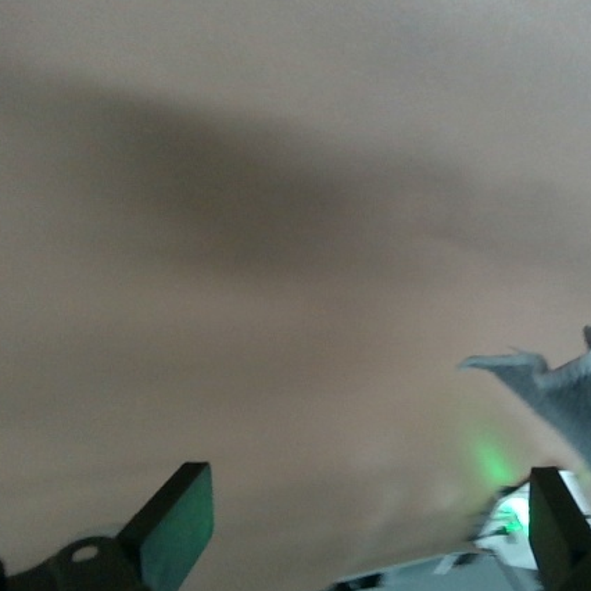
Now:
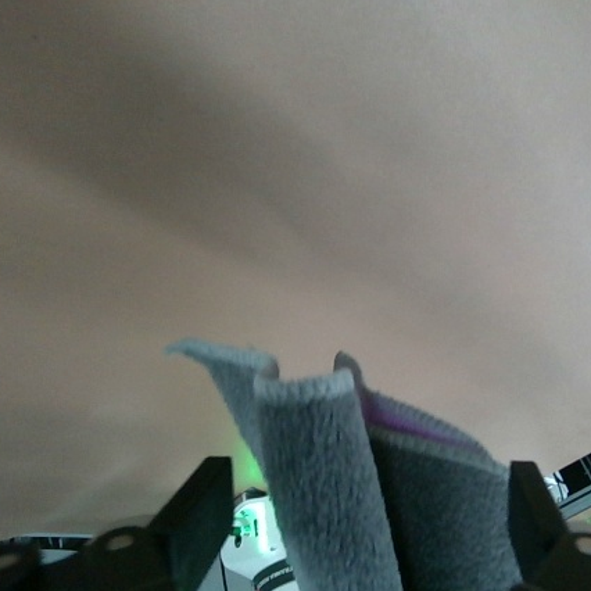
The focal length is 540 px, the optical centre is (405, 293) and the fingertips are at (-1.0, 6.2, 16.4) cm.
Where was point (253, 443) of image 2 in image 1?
[554, 417]
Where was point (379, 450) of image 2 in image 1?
out of view
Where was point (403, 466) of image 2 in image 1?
out of view
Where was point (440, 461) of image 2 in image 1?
out of view
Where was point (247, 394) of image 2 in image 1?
[530, 384]
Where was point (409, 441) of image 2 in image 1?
out of view
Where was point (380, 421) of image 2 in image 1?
out of view
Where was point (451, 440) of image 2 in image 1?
out of view
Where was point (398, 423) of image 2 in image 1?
out of view
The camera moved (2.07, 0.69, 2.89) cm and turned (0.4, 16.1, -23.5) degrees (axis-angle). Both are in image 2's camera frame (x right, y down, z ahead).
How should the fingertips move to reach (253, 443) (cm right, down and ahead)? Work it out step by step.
Match in image 1: (554, 417)
Lens distortion: small
With the camera's turn undone = (554, 417) rotated by (-0.4, -16.1, 23.5) degrees = (342, 436)
Parallax in x = 342 - 253 = 89 px
Pixels from centre = 342 - 405 = -63 px
Depth = (focal length * move right - pixels from centre * move ahead) / parallax = (540 * 2.07 - (-63) * 2.89) / 89 = (1117.8 - (-182.07)) / 89 = 1299.87 / 89 = 14.6 cm
Right of the camera = (x - centre x) * depth / focal length = (253 - 405) * 14.6 / 540 = -4.1 cm
Down from the camera = (y - centre y) * depth / focal length = (443 - 293) * 14.6 / 540 = 4.1 cm
From the fingertips = (right, down, depth) - fingertips = (-4.1, 4.1, 14.6) - (-1.0, 6.2, 16.4) = (-3.1, -2.1, -1.8) cm
Between the fingers? no
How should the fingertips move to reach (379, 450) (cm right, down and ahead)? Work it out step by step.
Match in image 1: out of view, so can't triangulate
Depth ~ 16.7 cm
Right of the camera = (x - centre x) * depth / focal length = (379 - 405) * 16.7 / 540 = -0.8 cm
Down from the camera = (y - centre y) * depth / focal length = (450 - 293) * 16.7 / 540 = 4.9 cm
From the fingertips = (right, down, depth) - fingertips = (-0.8, 4.9, 16.7) - (-1.0, 6.2, 16.4) = (0.2, -1.3, 0.3) cm
Between the fingers? maybe
